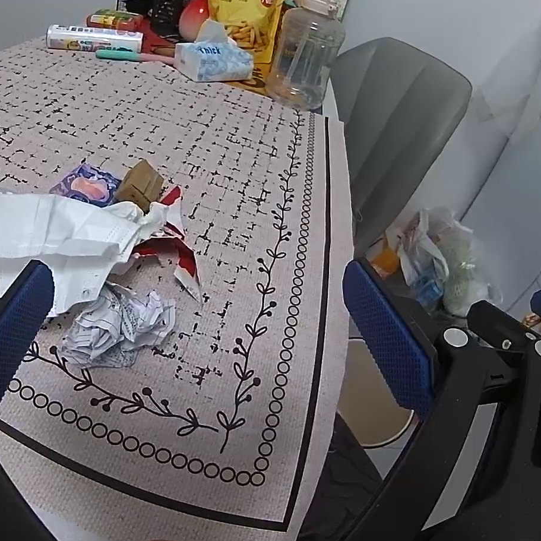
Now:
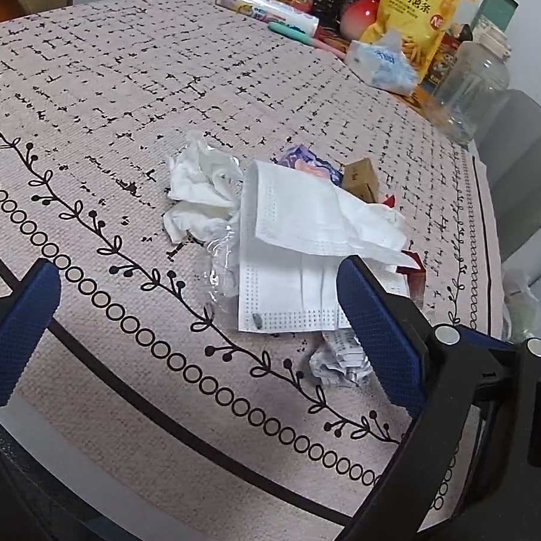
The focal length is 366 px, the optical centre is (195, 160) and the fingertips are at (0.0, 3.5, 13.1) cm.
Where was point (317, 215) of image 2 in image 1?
[26, 226]
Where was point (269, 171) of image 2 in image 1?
out of view
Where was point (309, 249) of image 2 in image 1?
[11, 254]
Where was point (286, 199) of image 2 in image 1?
[1, 219]
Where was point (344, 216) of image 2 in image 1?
[70, 221]
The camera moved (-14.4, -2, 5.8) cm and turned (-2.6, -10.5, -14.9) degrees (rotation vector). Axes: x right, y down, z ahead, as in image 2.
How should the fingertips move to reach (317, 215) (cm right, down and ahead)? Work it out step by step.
Same point in image 1: (26, 226)
Lens distortion: too large to triangulate
Depth: about 18.7 cm
Right of the camera: about 6.5 cm
Down from the camera: about 2.9 cm
From the fingertips = (right, down, depth) - fingertips = (6.5, 2.9, 18.7) - (0.0, 3.5, 13.1) = (6.5, -0.6, 5.6) cm
Is that point where the fingertips would close? no
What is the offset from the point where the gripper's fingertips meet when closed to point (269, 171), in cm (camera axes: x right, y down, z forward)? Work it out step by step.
Same point in image 1: out of view, so can't triangulate
Depth: about 19.6 cm
Right of the camera = (x - centre x) * depth / focal length = (269 - 195) * 19.6 / 366 = 4.0 cm
Down from the camera = (y - centre y) * depth / focal length = (171 - 160) * 19.6 / 366 = 0.6 cm
From the fingertips = (right, down, depth) - fingertips = (4.0, 0.6, 19.6) - (0.0, 3.5, 13.1) = (4.0, -2.9, 6.5) cm
Is that point where the fingertips would close? no
